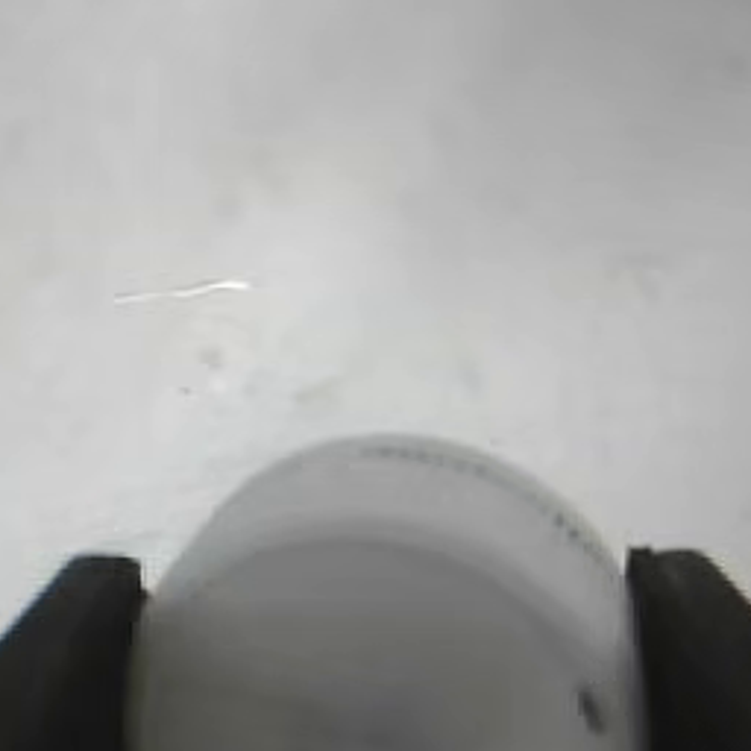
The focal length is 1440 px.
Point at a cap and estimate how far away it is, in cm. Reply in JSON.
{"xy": [385, 708], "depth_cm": 9.6}
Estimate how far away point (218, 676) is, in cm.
9.8
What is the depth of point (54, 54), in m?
0.21
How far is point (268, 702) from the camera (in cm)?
9.7
